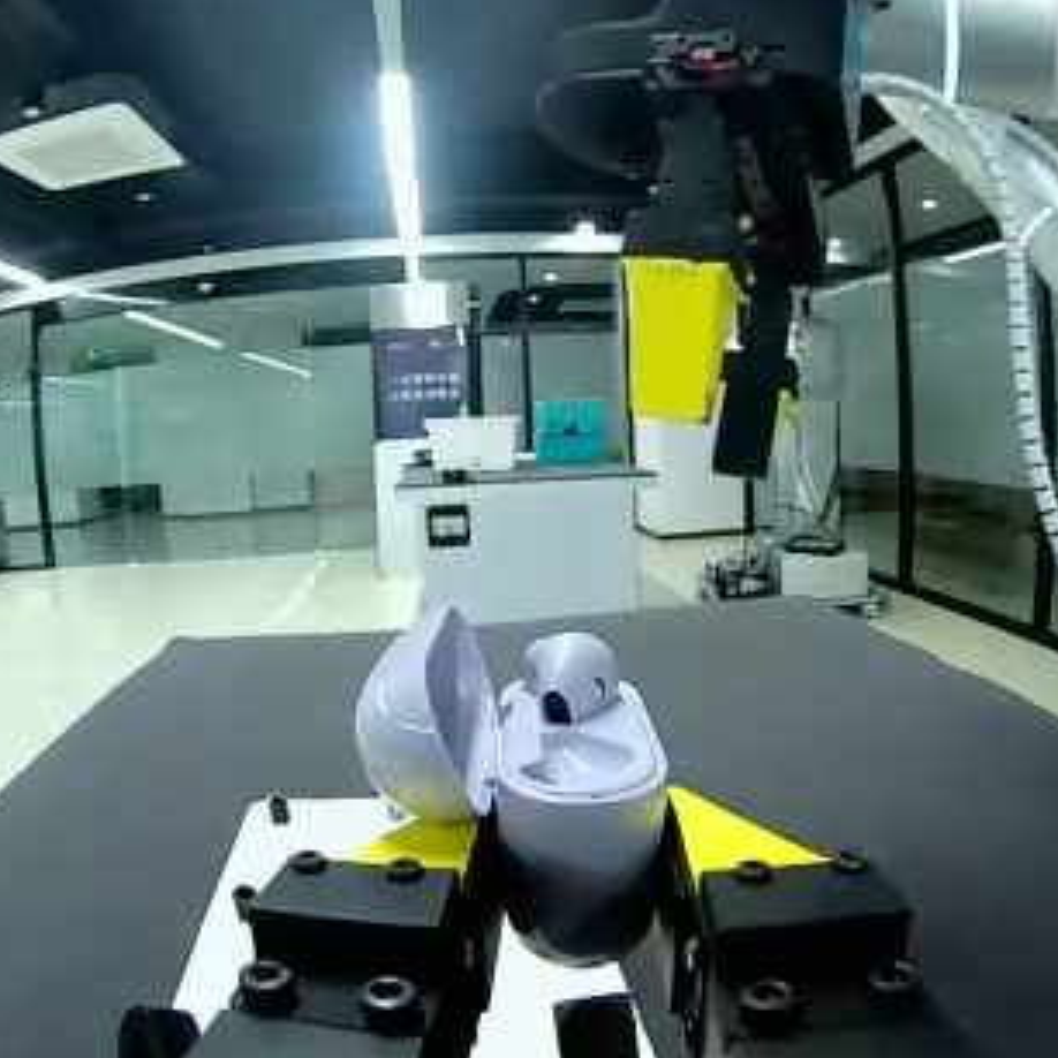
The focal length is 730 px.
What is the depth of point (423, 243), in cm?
422.0
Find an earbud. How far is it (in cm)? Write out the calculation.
Position in the image: (572, 675)
Endpoints: (523, 679), (617, 679)
Apparent size = 617 - 523 = 94 px
Physical size ≈ 1.5 cm
Depth = focal length · physical size / apparent size = 730 · 1.5 / 94 = 11.6 cm
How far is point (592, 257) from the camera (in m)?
4.54
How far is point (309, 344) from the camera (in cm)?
438.8
